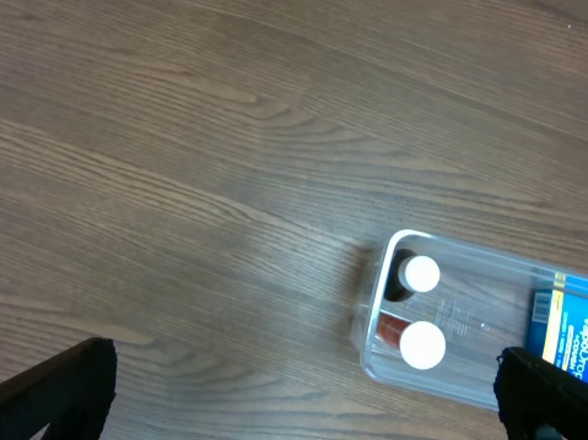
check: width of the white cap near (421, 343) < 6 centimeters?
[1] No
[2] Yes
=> 2
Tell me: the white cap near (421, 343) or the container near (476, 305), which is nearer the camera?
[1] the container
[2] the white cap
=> 2
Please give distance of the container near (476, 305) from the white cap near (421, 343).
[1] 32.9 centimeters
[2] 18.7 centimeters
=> 2
